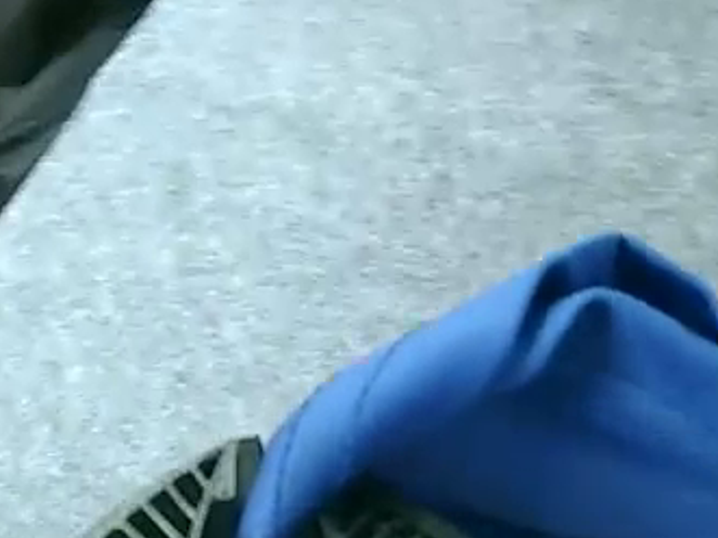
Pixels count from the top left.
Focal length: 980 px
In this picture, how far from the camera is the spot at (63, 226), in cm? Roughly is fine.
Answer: Estimated at 46 centimeters.
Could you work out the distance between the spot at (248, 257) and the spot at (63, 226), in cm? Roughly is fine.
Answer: Around 11 centimeters.
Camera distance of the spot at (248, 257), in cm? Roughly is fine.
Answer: Close to 40 centimeters.
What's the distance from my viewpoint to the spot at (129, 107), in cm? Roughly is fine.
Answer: Estimated at 48 centimeters.
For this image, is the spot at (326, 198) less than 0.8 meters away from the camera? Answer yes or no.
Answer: yes
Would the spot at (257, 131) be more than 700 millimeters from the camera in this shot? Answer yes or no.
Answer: no
